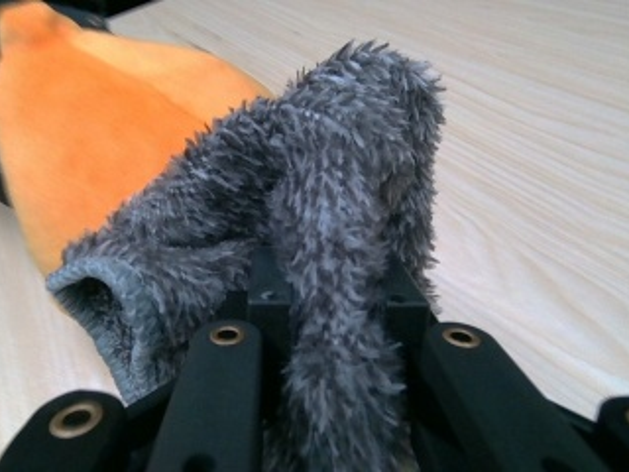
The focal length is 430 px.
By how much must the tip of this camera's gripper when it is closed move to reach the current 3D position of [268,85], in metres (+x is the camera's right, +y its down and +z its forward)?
(-0.037, -0.131, 0.238)

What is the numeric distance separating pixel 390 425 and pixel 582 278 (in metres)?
0.17

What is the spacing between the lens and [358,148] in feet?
0.27

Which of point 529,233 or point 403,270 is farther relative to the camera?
point 529,233

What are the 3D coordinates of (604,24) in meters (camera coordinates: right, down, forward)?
(0.233, -0.171, 0.365)

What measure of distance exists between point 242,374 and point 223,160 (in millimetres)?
47

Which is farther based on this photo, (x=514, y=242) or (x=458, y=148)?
(x=458, y=148)

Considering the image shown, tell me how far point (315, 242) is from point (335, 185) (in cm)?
1.1

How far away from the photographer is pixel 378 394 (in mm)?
70

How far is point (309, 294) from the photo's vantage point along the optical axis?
77mm

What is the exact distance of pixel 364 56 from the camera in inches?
3.55

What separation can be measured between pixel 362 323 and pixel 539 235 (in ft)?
0.60

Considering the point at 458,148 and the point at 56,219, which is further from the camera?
the point at 458,148

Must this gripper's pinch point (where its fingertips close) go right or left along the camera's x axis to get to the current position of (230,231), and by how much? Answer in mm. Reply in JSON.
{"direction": "left", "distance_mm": 17}

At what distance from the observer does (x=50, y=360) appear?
0.629 ft

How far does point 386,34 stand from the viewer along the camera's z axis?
39.2cm

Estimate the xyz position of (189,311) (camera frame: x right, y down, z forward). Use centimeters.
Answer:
(-2.5, 1.5, 8.5)

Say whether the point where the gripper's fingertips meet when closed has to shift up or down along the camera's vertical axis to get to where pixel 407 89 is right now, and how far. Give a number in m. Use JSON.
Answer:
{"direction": "up", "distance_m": 0.036}

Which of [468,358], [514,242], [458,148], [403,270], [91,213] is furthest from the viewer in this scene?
[458,148]

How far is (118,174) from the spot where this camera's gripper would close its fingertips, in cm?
5.9

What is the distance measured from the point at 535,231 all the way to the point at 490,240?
0.02 metres

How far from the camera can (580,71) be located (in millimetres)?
321

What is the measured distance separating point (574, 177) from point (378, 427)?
0.761 feet

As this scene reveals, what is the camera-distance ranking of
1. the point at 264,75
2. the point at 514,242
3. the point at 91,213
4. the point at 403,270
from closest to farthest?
the point at 403,270 < the point at 91,213 < the point at 514,242 < the point at 264,75

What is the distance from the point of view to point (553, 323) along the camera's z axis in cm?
19.0

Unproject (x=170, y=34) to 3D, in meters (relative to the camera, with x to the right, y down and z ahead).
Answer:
(-0.155, -0.216, 0.444)

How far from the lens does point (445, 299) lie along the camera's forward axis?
0.20 m
